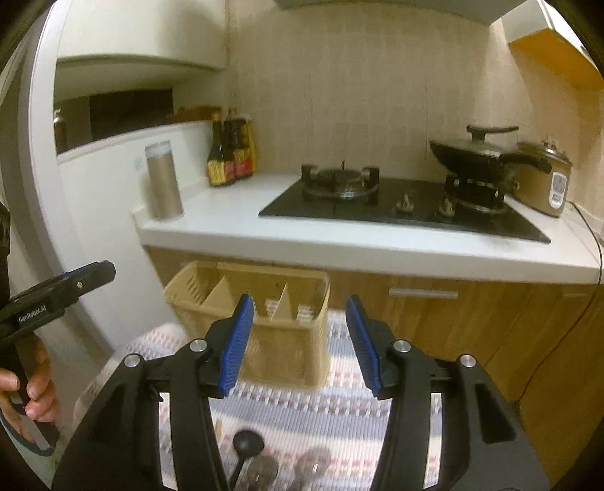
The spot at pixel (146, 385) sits 0.057 m from the camera.
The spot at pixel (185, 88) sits 0.823 m from the camera.
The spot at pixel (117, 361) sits 0.284 m from the camera.
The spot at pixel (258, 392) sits 0.264 m from the camera.
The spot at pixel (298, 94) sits 0.778 m from the camera.
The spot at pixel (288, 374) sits 0.249 m from the camera.
